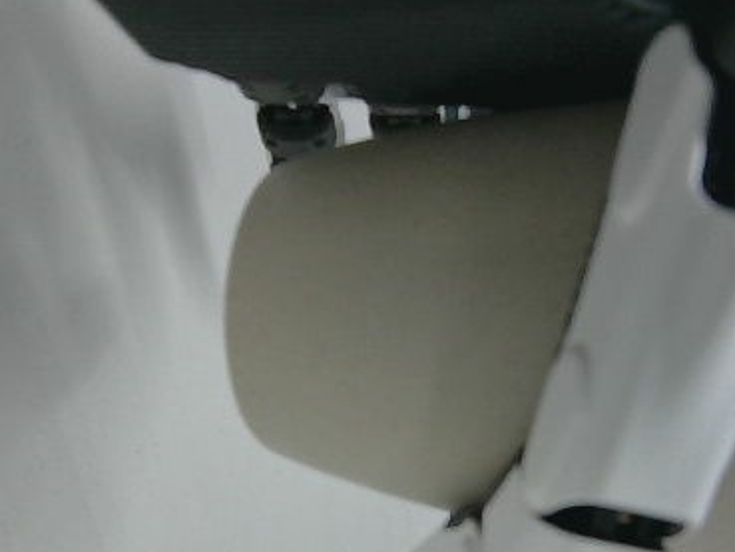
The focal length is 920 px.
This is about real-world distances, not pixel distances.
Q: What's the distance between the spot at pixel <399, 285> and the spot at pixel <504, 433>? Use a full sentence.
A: Taking depth into account, the spot at pixel <399, 285> and the spot at pixel <504, 433> are 2cm apart.
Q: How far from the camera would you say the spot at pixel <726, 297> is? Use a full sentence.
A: The camera sees the spot at pixel <726, 297> at a depth of 7cm.
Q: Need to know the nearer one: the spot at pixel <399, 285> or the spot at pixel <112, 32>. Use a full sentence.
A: Of the two, the spot at pixel <399, 285> and the spot at pixel <112, 32>, the one nearest the camera is the spot at pixel <399, 285>.
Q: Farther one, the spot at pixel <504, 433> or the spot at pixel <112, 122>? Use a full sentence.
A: For the spot at pixel <504, 433> versus the spot at pixel <112, 122>, the deeper object is the spot at pixel <112, 122>.
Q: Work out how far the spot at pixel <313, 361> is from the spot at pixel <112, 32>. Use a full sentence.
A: As the crow flies, the spot at pixel <313, 361> to the spot at pixel <112, 32> is 16cm.
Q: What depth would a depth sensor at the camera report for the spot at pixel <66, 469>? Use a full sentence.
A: The spot at pixel <66, 469> lies at roughly 22cm from the camera.
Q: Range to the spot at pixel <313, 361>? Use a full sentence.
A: The spot at pixel <313, 361> has a depth from the camera of 12cm.
